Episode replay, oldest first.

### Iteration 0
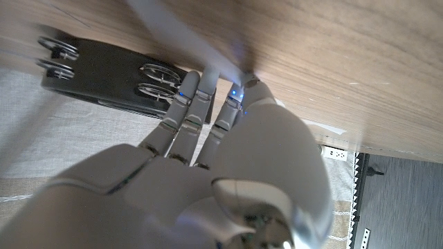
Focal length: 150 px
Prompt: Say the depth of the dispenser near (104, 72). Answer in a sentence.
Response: As far as I can tell, the dispenser near (104, 72) is 5.7 inches from the camera.

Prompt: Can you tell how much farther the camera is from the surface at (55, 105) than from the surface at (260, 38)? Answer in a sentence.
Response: The additional distance from the camera to the surface at (55, 105), beyond the surface at (260, 38), is 15.2 inches.

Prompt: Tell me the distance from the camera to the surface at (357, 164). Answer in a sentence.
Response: The surface at (357, 164) appears at a camera distance of 32.2 inches.


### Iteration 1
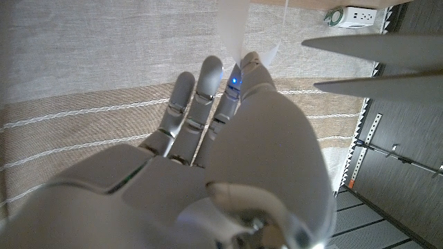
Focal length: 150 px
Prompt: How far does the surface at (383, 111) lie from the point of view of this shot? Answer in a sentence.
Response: Relative to the camera, the surface at (383, 111) sits at a depth of 61.1 inches.

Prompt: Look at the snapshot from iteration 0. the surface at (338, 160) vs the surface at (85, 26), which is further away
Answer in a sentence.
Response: Of the surface at (338, 160) and the surface at (85, 26), the one farther from the camera is the surface at (338, 160).


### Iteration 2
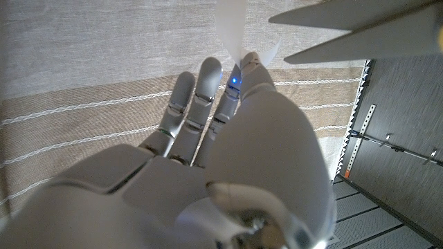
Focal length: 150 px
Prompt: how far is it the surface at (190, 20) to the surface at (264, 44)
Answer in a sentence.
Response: The distance separating the surface at (190, 20) and the surface at (264, 44) is roughly 11.1 inches.


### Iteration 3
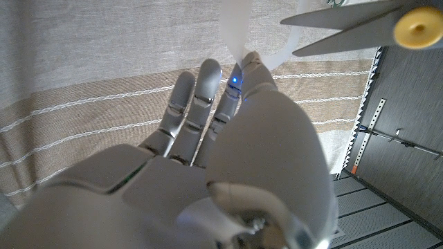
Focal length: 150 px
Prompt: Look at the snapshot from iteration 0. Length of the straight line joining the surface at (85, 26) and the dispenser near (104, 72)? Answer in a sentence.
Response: The direct distance between the surface at (85, 26) and the dispenser near (104, 72) works out to 1.3 inches.

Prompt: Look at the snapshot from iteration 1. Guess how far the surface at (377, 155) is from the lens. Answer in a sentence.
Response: Looking through the camera, the surface at (377, 155) is about 64.6 inches away.

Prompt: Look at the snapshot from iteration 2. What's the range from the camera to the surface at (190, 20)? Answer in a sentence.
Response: The camera sees the surface at (190, 20) at a depth of 19.9 inches.

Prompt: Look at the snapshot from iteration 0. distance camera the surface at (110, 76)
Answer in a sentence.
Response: The depth at the surface at (110, 76) is 5.8 inches.

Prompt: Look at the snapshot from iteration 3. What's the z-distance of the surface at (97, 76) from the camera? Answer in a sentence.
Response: The surface at (97, 76) has a depth from the camera of 20.1 inches.

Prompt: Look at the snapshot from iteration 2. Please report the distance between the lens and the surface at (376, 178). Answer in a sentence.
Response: Along the camera's viewing axis, the surface at (376, 178) is 65.9 inches out.

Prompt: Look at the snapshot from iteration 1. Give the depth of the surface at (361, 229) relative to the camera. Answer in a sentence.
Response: The surface at (361, 229) has a depth from the camera of 59.9 inches.

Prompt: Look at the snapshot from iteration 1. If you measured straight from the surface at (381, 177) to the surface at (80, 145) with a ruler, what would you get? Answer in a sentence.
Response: The distance from the surface at (381, 177) to the surface at (80, 145) is 96.1 inches.

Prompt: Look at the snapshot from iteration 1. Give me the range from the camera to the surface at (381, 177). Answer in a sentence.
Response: The camera sees the surface at (381, 177) at a depth of 63.7 inches.

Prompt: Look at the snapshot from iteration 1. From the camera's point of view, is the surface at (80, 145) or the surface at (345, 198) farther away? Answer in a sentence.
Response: Of the pair the surface at (345, 198) and the surface at (80, 145), the one farther out is the surface at (345, 198).

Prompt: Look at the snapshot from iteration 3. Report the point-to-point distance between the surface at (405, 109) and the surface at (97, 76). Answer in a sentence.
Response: Taking depth into account, the surface at (405, 109) and the surface at (97, 76) are 90.4 inches apart.

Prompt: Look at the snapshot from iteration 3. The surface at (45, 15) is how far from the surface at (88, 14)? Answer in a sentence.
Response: Between the surface at (88, 14) and the surface at (45, 15), the distance is 4.2 inches.

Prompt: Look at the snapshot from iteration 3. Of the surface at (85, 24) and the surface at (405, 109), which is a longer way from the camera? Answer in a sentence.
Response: Between the surface at (405, 109) and the surface at (85, 24), the one that lies farther from the camera is the surface at (405, 109).

